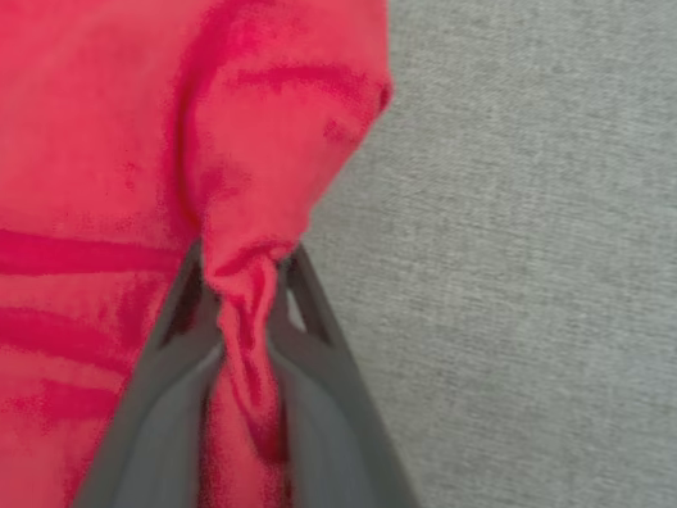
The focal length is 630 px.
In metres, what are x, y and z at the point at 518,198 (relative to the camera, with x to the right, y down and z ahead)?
(0.049, -0.016, 0.188)

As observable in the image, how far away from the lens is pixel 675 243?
7.57 inches

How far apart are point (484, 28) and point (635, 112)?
4.9 cm

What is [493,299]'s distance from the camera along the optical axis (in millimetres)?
184

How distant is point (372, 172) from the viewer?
184 millimetres

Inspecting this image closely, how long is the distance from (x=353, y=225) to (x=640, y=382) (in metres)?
0.09

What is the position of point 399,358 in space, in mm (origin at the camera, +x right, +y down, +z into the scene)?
(15, 28, 178)

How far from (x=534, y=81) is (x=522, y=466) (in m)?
0.11

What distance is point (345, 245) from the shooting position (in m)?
0.18

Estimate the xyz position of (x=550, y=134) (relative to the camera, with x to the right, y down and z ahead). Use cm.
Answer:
(5.9, -3.5, 19.2)

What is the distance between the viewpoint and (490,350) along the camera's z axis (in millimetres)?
182

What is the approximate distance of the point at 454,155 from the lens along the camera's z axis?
0.615 feet

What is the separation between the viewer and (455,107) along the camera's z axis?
0.19 m

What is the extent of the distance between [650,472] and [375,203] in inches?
3.89

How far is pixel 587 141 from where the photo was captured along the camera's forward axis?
193 mm

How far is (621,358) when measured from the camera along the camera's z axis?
0.612 ft
